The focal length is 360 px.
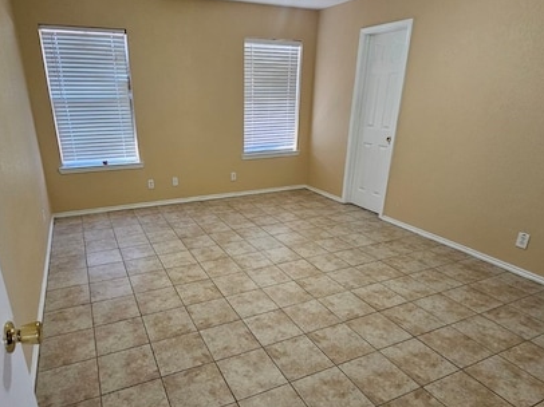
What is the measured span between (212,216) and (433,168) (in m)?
2.34

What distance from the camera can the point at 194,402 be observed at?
5.33 ft

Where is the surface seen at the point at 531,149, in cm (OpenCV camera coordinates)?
(190, -39, 296)

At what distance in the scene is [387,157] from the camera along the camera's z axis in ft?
13.6

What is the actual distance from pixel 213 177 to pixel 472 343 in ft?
11.1

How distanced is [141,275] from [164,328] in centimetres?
76

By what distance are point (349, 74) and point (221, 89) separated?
1.53m

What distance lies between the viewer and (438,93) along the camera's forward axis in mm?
3529

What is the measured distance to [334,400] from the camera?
67.6 inches

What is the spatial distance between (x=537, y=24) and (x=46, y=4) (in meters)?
4.10

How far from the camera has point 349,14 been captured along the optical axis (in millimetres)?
4376

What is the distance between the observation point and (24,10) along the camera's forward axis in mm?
3257

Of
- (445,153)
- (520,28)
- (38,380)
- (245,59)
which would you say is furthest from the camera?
(245,59)

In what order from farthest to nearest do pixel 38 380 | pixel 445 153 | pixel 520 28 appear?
pixel 445 153 > pixel 520 28 > pixel 38 380

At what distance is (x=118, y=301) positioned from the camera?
238cm

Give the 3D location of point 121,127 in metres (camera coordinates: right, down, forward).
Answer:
(-1.75, -0.86, 3.98)

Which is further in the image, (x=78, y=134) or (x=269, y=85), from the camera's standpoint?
(x=269, y=85)

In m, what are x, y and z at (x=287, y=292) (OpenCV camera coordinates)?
(0.10, 0.67, 2.64)

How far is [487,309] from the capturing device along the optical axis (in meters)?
2.58

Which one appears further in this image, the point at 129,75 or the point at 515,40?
the point at 129,75

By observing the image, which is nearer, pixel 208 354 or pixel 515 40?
pixel 208 354

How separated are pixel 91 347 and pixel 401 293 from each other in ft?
7.05

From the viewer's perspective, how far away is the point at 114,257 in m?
3.02
